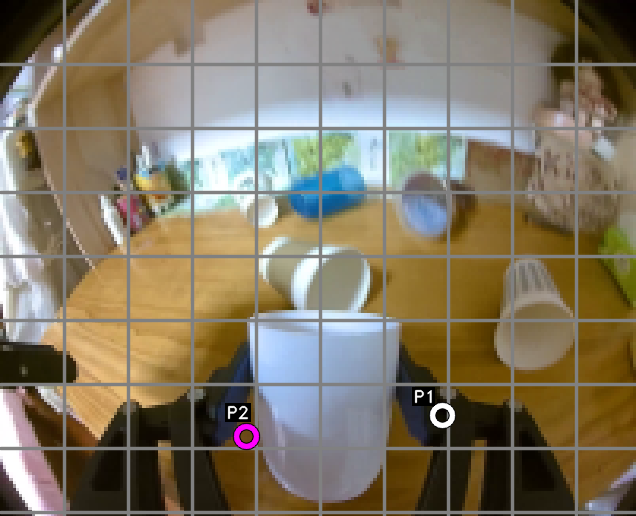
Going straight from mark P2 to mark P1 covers 0.144 m.
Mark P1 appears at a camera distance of 0.066 m.
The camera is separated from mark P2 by 0.148 m.
